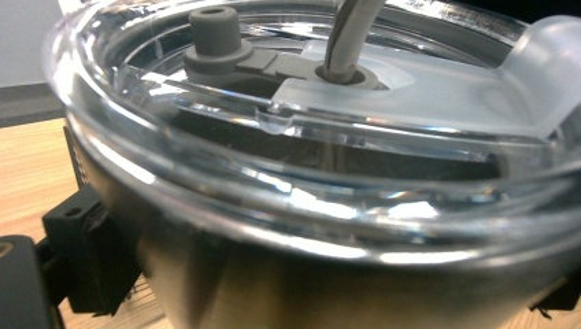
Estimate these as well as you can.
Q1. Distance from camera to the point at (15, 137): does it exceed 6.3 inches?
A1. Yes.

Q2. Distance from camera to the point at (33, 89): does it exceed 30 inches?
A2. Yes.

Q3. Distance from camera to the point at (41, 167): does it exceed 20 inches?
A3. No.

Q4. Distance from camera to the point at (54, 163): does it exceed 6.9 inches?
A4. Yes.

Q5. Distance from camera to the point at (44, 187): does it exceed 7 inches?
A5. Yes.

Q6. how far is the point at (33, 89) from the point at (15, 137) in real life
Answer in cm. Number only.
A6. 140.6

